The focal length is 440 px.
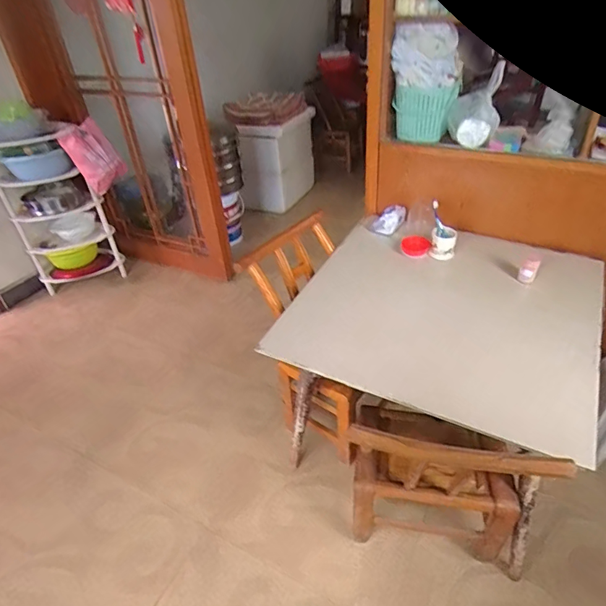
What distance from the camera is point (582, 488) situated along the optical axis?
1369mm

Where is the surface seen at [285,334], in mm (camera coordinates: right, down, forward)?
(-47, 87, 1228)

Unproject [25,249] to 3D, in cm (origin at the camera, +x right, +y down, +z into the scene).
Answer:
(-137.2, -26.4, 217.4)

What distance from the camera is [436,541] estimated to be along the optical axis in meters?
1.274

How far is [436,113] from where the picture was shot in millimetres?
1332

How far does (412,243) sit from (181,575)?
47.42 inches

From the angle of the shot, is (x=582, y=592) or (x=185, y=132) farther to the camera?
(x=185, y=132)

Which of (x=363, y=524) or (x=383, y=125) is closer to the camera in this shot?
(x=363, y=524)

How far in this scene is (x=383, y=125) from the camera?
1.384 m

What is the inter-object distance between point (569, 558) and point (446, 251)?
943 millimetres

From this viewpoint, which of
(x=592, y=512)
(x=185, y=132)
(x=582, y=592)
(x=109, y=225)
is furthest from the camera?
(x=109, y=225)

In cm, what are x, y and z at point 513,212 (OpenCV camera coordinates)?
(65.8, -28.3, 137.6)

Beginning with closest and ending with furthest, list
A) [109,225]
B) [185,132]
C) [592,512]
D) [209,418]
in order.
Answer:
[592,512] → [209,418] → [185,132] → [109,225]

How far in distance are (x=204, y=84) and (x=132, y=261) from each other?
107.2cm

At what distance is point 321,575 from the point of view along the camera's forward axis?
124.6 cm

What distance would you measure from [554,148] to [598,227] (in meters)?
0.262

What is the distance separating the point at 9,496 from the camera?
1503 mm

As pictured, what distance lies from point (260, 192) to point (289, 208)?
259mm

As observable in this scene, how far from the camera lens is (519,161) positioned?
1294mm

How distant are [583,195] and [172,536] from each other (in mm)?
1589

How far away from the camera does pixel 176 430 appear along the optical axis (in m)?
1.649

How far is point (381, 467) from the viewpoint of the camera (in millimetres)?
1156

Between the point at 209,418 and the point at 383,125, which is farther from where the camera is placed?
the point at 209,418
